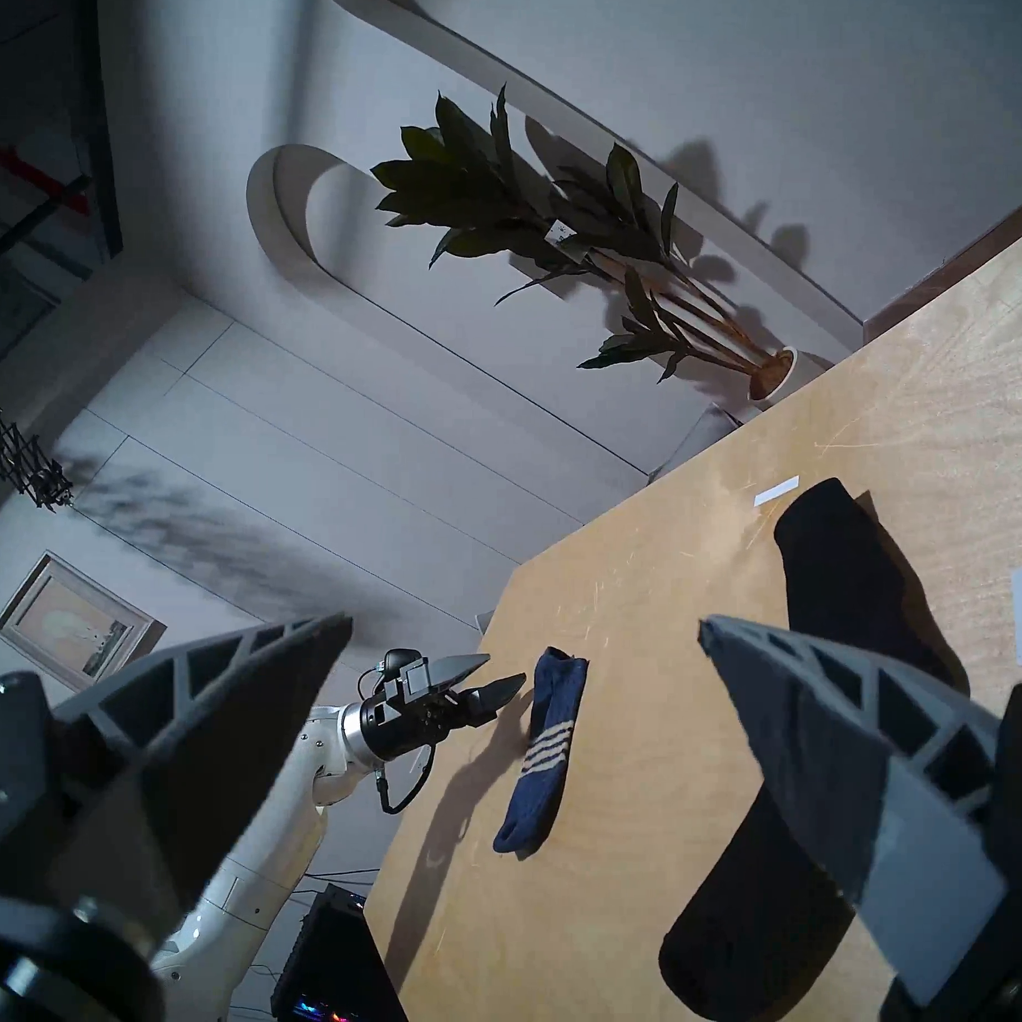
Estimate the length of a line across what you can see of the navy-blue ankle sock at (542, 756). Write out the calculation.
Real span ≈ 18.7 cm
Opposite edges: (518, 857), (567, 654)
Apparent span = √((567 − 518)² + (857 − 654)²) = 209 px
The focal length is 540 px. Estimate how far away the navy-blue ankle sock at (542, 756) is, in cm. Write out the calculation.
Depth = focal length × real span ÷ apparent span = 540 × 18.7 ÷ 209 = 48.3 cm
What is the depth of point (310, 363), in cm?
276.4
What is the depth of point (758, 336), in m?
1.72
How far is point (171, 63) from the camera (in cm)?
164.7
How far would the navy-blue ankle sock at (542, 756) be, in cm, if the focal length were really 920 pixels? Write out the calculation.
Depth = focal length × real span ÷ apparent span = 920 × 18.7 ÷ 209 = 82.3 cm
